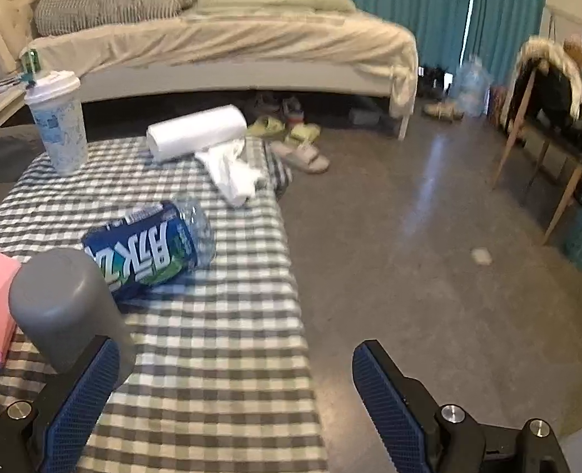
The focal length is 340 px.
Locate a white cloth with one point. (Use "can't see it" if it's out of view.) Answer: [234, 171]
